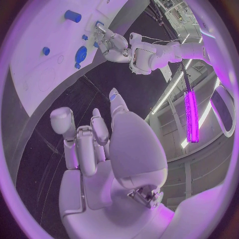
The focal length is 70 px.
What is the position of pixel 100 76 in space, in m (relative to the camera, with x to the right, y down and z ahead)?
(-0.257, -0.521, 0.920)

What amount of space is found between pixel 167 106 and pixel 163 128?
1.071 metres

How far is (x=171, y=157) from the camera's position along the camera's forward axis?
1858mm

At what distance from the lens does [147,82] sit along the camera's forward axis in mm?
1032

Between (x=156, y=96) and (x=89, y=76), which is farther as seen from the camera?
(x=156, y=96)

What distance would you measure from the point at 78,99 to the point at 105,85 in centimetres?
45.8

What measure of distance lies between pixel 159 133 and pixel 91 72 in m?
2.608

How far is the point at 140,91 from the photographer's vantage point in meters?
1.085

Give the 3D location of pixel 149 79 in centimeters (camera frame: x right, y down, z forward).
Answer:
(55.4, -54.8, 101.4)

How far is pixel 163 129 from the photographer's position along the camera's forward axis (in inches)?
89.46

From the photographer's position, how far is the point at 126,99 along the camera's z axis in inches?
43.88

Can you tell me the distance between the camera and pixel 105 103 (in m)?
1.041

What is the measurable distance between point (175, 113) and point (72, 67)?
290.3cm

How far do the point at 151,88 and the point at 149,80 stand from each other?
0.132 metres

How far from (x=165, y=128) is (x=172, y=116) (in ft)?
1.556

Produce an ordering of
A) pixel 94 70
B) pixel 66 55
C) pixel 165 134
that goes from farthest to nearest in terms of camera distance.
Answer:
pixel 165 134 > pixel 94 70 > pixel 66 55

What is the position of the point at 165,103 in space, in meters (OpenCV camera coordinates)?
(2.376, -0.635, 2.805)

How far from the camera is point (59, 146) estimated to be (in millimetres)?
511

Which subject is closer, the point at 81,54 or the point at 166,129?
the point at 81,54

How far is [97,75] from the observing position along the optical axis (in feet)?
2.983

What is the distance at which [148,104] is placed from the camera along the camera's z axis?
1.183 meters

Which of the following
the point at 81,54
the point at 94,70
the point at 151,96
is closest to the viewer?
the point at 81,54

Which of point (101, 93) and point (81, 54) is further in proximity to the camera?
point (101, 93)
